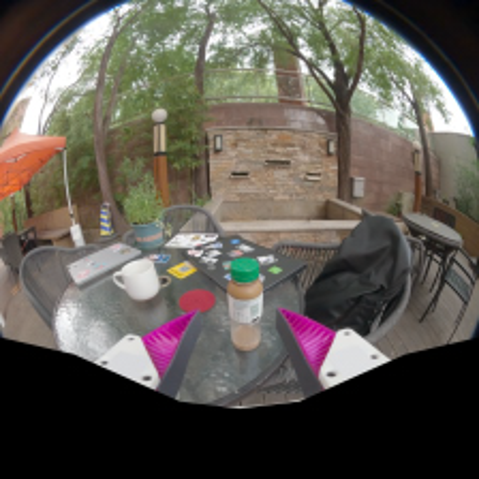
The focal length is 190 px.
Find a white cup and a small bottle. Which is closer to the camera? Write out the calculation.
White cup: at (140, 281), depth ≈ 38.3 cm
Small bottle: at (244, 287), depth ≈ 24.8 cm
Depths: 24.8 < 38.3
Closer: small bottle
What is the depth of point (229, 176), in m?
3.414
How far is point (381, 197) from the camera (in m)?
3.564
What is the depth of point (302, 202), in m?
3.546
